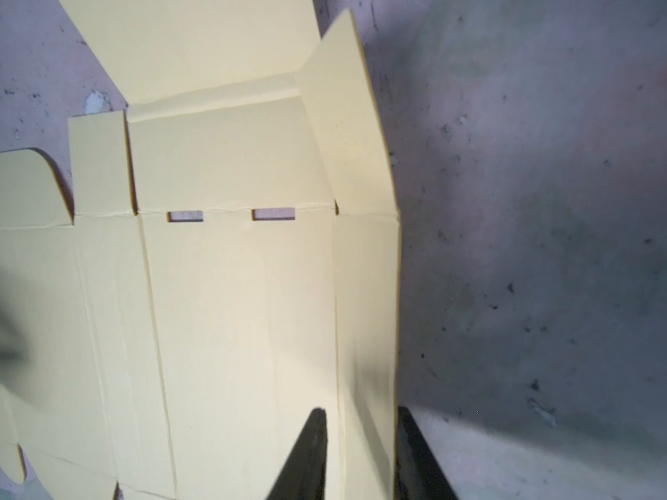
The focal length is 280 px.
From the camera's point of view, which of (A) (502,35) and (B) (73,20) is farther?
(B) (73,20)

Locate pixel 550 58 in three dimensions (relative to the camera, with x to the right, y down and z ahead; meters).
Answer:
(0.065, -0.054, 0.082)

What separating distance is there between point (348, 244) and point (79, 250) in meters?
0.151

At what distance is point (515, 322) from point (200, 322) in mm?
134

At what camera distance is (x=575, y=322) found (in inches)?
3.40

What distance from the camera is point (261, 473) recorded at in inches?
5.30

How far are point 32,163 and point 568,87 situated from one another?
0.808 ft

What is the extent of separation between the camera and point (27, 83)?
16.0 centimetres

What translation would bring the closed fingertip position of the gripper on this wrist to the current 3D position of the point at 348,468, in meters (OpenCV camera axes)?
(0.000, 0.032, 0.023)

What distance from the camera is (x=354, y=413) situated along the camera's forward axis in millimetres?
105

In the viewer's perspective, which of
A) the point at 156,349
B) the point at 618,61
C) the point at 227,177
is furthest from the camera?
the point at 156,349

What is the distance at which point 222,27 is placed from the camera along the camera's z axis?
11.1 centimetres

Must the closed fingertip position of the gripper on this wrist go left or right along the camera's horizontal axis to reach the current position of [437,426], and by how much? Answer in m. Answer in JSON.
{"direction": "right", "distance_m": 0.035}

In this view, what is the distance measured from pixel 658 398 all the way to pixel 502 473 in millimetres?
57

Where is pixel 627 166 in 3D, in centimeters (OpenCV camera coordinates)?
(8.7, -2.3, 7.8)

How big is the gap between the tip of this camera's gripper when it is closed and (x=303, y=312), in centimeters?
4.3

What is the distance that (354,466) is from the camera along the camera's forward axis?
0.108 m

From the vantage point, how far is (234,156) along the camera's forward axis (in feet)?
0.397

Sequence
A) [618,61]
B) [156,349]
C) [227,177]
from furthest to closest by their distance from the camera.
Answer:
[156,349], [227,177], [618,61]

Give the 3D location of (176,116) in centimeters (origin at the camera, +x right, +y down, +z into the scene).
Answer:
(-6.7, -5.3, 12.9)

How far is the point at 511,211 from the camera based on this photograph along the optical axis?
0.090m

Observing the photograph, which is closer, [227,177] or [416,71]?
[416,71]

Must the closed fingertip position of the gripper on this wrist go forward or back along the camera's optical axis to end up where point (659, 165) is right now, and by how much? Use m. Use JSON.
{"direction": "back", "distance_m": 0.017}

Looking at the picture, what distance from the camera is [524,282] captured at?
0.091 meters

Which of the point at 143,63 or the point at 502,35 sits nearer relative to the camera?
the point at 502,35

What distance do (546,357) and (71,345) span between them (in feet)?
0.786

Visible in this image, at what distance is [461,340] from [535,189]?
5.4 cm
